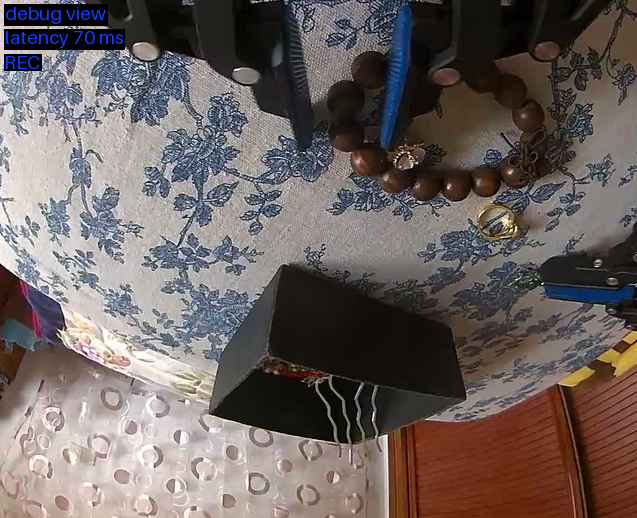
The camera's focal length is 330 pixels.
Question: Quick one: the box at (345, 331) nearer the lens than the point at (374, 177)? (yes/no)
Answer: no

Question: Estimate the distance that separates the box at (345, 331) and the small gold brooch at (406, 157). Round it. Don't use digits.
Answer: nine centimetres

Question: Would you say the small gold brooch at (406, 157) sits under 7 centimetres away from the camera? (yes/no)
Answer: no

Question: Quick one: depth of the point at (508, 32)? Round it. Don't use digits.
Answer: six centimetres

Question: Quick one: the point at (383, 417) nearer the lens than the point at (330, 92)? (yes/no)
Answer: no

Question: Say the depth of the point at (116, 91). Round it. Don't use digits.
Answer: eleven centimetres

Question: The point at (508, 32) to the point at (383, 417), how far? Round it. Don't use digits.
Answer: twenty-five centimetres

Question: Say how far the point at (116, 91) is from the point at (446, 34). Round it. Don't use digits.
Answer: thirteen centimetres

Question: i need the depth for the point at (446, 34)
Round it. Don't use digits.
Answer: six centimetres

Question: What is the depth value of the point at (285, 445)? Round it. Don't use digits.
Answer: one hundred eighty-nine centimetres

